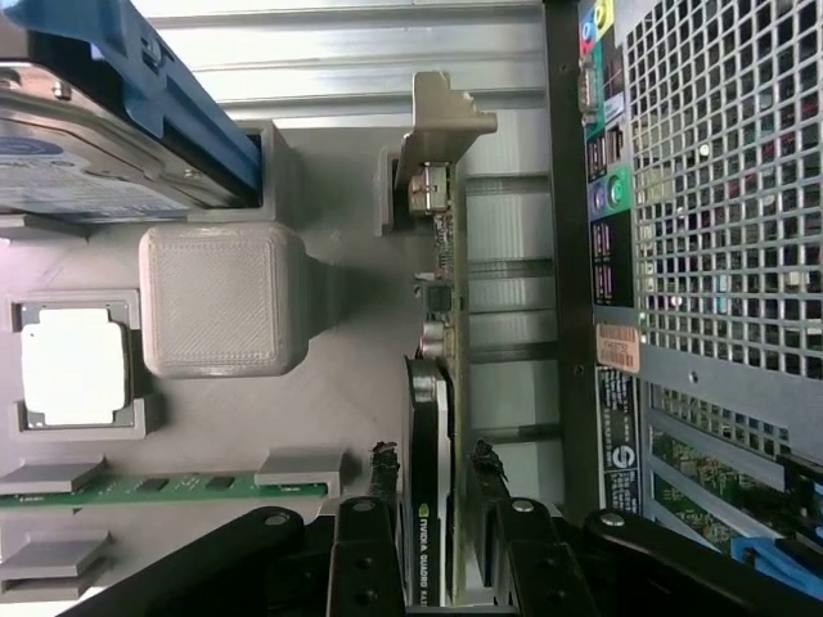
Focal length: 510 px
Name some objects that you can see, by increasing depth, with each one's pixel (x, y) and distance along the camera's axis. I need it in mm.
- blue hard drive: [100, 121], 101 mm
- green RAM module: [102, 490], 214 mm

